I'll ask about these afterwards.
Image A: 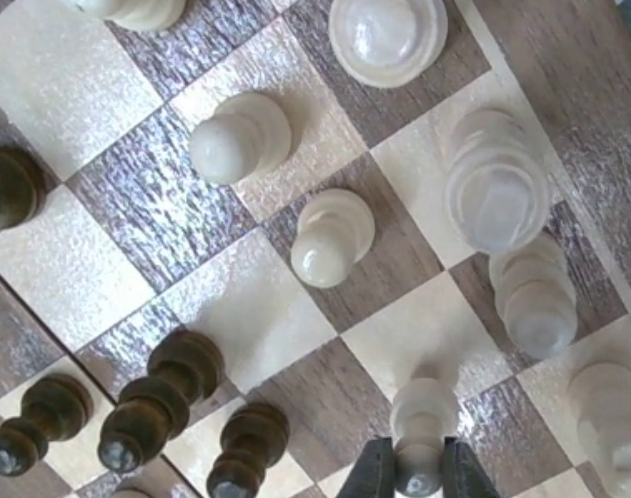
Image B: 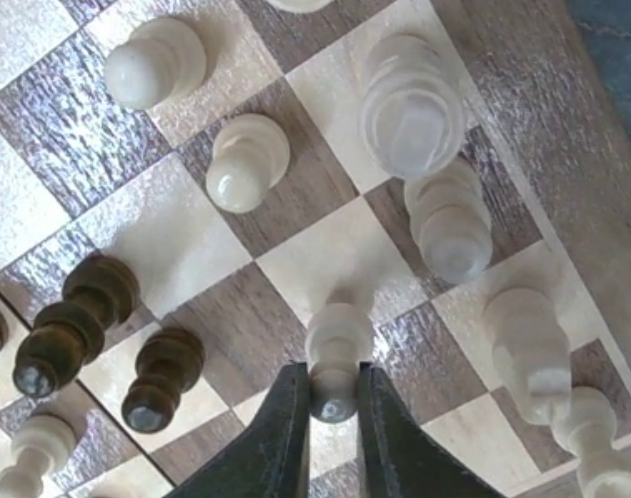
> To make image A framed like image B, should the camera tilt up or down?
down
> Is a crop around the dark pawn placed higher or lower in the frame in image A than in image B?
lower
